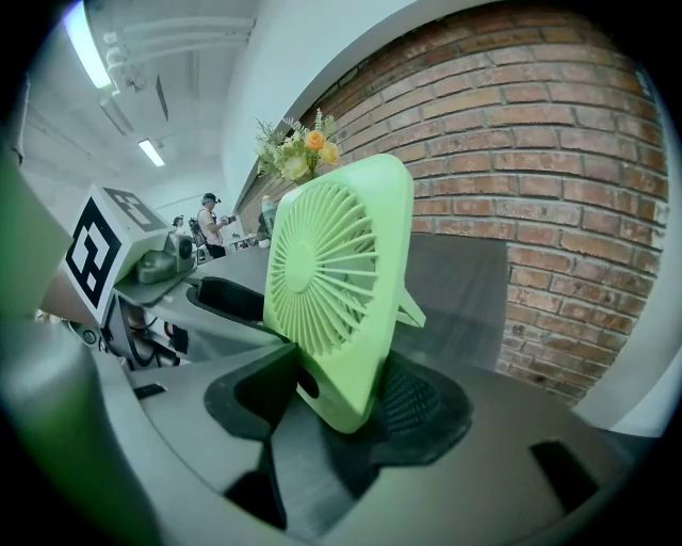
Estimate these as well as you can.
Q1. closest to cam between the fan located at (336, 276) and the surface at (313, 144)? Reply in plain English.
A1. Of the two, the fan located at (336, 276) and the surface at (313, 144), the one nearest the camera is the fan located at (336, 276).

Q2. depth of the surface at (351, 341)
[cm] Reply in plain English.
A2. The surface at (351, 341) lies at roughly 7.6 cm from the camera.

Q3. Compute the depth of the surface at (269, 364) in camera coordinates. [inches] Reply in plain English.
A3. In this image, the depth of the surface at (269, 364) is roughly 2.6 in.

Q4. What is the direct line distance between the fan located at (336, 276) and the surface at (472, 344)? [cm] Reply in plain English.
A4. Taking depth into account, the fan located at (336, 276) and the surface at (472, 344) are 14.9 cm apart.

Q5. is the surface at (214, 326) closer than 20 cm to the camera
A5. yes

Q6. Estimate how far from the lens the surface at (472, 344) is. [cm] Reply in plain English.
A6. Relative to the camera, the surface at (472, 344) sits at a depth of 11.8 cm.

